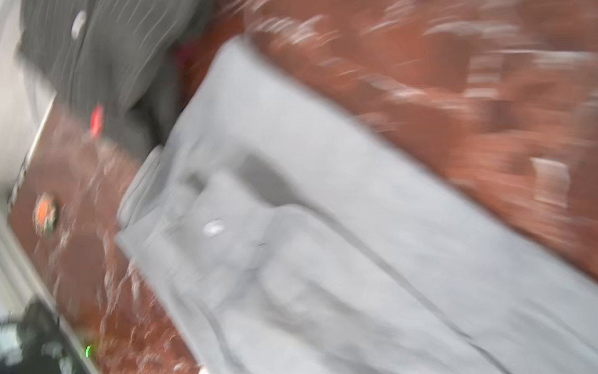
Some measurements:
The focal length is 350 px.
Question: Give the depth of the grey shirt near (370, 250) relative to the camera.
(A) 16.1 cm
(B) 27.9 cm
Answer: B

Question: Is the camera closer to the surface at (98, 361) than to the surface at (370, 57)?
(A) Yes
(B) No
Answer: B

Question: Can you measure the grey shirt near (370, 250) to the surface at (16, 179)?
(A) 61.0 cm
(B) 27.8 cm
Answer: A

